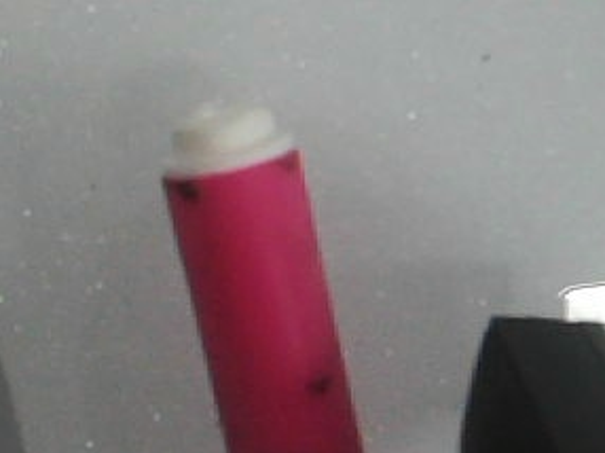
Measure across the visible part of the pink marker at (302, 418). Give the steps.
Physical size ≈ 1.5 cm
Opposite edges: (225, 437), (353, 407)
Size in the image = √((353 - 225)² + (437 - 407)²) = 131 px
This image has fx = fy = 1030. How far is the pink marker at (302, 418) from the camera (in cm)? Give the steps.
Distance from the camera = focal length · physical size / size in the image = 1030 · 1.5 / 131 = 11.8 cm
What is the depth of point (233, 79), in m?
0.126
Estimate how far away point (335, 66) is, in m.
0.126
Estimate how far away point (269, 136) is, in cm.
11.8
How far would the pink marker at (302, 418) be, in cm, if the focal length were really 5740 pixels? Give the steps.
Distance from the camera = focal length · physical size / size in the image = 5740 · 1.5 / 131 = 65.7 cm
